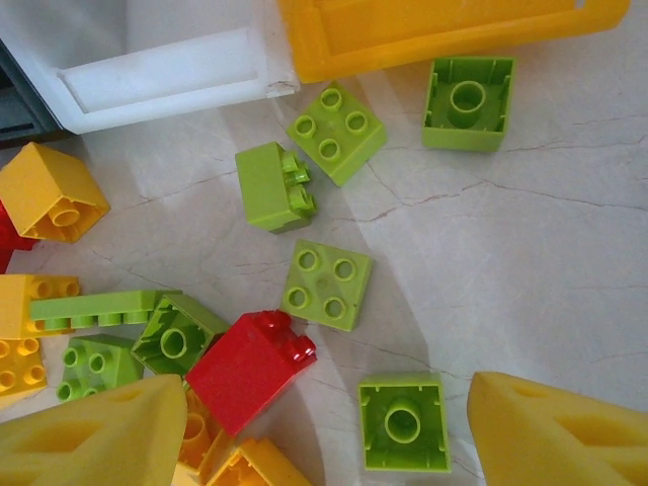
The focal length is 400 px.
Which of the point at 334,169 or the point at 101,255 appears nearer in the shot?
the point at 334,169

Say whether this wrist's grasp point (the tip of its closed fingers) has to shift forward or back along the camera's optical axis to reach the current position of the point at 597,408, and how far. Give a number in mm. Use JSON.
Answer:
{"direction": "back", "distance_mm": 23}

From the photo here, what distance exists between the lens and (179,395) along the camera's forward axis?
90mm

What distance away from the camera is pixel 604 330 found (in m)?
0.15

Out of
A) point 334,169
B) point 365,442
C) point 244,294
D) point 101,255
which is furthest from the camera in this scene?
point 101,255

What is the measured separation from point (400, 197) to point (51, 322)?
0.17 metres

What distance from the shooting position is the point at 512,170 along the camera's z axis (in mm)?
168

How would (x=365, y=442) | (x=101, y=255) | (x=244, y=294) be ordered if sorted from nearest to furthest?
(x=365, y=442) < (x=244, y=294) < (x=101, y=255)

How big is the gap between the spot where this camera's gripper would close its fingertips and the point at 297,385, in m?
0.09

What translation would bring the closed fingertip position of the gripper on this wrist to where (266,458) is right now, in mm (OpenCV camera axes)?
(-22, 50, 64)

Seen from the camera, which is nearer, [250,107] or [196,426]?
[196,426]

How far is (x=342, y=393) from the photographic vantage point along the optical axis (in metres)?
0.18

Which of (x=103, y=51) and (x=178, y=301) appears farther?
(x=103, y=51)

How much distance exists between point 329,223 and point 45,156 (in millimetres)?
150

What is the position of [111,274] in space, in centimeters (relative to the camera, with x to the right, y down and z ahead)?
(-11.3, 1.7, 21.6)

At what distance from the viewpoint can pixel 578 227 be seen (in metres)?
0.16

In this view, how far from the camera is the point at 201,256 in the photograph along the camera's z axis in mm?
203

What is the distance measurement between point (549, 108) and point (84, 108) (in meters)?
0.21

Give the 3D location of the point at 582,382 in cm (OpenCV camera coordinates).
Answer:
(10.2, 5.3, 15.2)

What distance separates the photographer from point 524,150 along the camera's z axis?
0.17m

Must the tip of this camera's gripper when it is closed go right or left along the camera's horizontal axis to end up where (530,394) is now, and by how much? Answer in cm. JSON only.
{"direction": "right", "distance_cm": 4.0}

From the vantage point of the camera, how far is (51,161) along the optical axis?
20.2 cm

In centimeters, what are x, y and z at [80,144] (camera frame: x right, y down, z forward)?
(-14.1, -5.9, 23.3)

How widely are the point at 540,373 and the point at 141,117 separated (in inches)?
8.15

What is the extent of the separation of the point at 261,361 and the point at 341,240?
65mm

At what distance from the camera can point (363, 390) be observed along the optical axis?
15.5 centimetres
